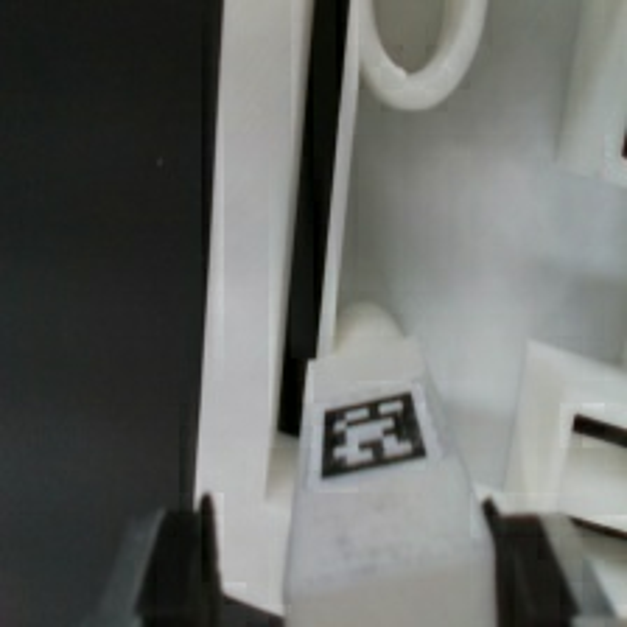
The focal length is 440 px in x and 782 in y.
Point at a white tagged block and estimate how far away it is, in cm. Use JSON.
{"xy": [387, 527], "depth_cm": 6.9}
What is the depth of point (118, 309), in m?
0.154
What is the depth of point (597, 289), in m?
0.142
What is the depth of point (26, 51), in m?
0.144
